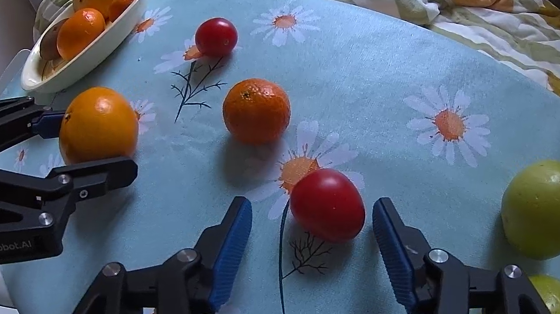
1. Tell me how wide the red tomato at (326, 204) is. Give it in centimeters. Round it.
3 centimeters
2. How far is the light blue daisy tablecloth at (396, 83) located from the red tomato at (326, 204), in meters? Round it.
0.10 meters
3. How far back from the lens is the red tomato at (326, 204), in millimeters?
109 millimeters
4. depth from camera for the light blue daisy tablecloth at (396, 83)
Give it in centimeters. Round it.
17 centimeters
